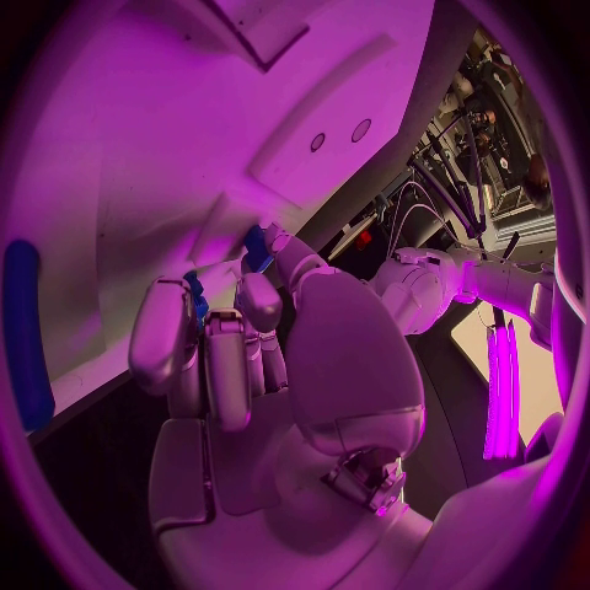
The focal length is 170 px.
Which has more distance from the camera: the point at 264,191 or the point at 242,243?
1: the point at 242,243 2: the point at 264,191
1
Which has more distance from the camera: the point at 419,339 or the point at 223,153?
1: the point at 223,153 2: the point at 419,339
2
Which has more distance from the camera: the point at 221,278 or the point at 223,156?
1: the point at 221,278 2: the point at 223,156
1
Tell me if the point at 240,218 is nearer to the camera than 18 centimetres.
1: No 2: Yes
2
